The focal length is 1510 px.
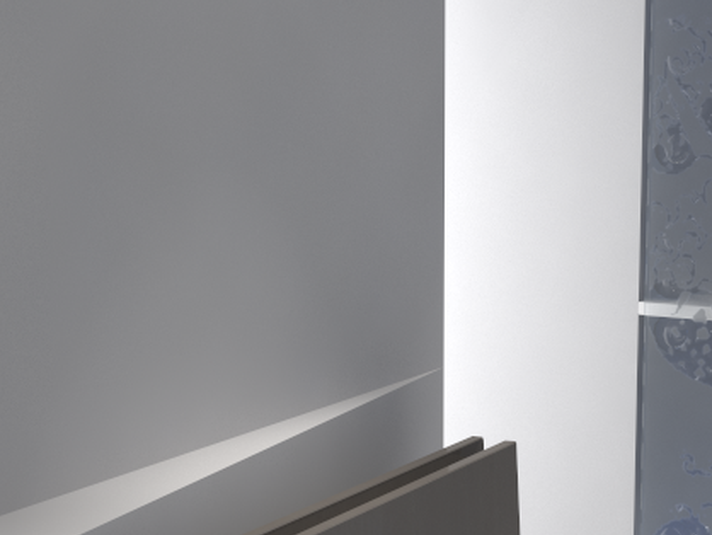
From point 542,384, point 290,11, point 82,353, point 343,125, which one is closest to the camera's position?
point 82,353

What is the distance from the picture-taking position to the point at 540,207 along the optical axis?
366cm

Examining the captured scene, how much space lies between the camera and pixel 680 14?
342 cm

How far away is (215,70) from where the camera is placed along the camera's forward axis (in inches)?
82.4

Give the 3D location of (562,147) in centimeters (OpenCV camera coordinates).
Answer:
(48, -28, 361)

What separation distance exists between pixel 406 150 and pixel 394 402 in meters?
0.43

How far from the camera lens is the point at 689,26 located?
341 centimetres

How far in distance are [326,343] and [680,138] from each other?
53.8 inches

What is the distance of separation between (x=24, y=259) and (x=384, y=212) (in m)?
0.86

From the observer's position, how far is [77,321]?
1874 millimetres

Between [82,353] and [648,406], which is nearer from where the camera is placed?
[82,353]

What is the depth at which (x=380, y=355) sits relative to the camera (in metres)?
2.54

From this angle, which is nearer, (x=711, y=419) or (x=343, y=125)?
(x=343, y=125)

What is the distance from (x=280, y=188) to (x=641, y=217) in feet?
4.92

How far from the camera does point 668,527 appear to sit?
140 inches

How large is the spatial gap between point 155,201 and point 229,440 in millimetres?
386

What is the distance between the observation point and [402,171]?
2.57 meters

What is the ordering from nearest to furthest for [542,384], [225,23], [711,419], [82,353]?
1. [82,353]
2. [225,23]
3. [711,419]
4. [542,384]

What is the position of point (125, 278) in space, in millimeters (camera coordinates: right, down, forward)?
(-300, 14, 1950)

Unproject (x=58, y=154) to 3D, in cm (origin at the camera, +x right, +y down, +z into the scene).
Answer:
(-36, -14, 183)

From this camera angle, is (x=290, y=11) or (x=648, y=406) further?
(x=648, y=406)

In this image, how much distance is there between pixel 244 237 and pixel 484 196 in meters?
1.63

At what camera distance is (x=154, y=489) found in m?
1.90
